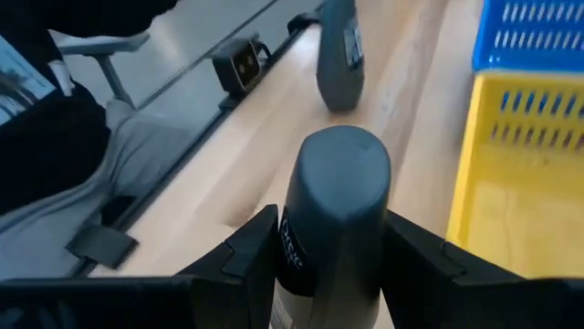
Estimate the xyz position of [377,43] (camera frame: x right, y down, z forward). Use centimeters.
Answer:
(10.6, -15.6, 37.3)

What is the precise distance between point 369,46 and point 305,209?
13.81 inches

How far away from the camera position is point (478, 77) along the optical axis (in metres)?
0.197

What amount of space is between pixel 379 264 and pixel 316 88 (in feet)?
0.877

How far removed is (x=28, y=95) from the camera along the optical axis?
20.05 inches

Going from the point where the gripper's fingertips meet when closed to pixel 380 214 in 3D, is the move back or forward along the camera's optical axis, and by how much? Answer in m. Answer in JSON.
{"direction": "back", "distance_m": 0.035}

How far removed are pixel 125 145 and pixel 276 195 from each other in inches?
23.58

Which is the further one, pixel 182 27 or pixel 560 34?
pixel 182 27

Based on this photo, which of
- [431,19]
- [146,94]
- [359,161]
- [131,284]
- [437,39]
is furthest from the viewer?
[146,94]

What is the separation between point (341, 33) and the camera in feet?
0.752

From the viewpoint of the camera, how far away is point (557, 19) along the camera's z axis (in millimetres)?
279

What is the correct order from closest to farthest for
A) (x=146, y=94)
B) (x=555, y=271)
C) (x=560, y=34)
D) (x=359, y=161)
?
(x=359, y=161) → (x=555, y=271) → (x=560, y=34) → (x=146, y=94)

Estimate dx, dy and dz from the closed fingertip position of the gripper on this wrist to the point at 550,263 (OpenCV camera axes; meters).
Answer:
(0.132, 0.035, 0.054)

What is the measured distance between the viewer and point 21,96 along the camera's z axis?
49.9 centimetres

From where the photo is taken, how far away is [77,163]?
1.984ft

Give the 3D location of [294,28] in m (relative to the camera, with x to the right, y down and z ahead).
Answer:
(0.001, -0.216, 0.462)

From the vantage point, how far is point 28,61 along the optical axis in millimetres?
505

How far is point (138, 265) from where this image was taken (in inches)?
8.18

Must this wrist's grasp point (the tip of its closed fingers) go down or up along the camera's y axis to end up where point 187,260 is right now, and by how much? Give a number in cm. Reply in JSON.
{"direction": "down", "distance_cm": 4.6}

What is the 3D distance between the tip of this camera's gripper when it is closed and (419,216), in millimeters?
116

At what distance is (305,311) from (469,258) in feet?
0.151

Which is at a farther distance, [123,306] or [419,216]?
[419,216]

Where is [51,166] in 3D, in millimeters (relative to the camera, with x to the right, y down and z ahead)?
(-466, 0, 563)

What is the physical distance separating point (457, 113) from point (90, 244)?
0.315m

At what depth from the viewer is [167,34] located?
2.989 m

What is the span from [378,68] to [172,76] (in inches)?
91.51

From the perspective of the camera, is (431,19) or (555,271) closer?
(555,271)
